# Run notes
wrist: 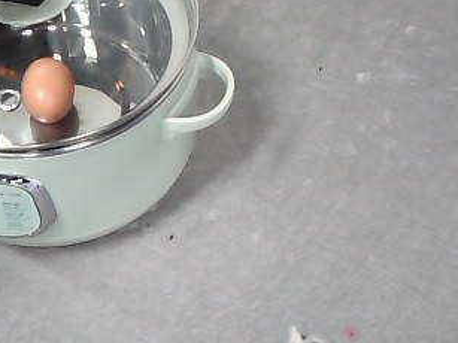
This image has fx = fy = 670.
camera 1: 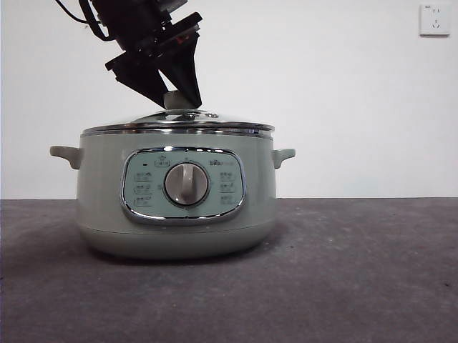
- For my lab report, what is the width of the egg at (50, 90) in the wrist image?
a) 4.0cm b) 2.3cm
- a)
